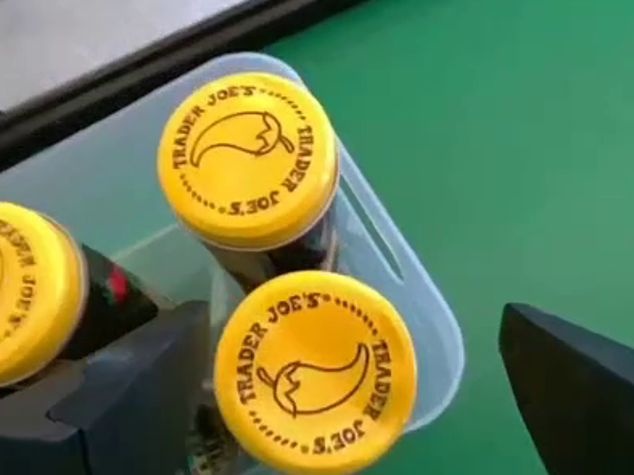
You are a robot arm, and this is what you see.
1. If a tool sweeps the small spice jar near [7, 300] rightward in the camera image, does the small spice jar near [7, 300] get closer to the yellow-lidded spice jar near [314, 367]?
yes
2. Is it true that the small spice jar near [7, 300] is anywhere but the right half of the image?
yes
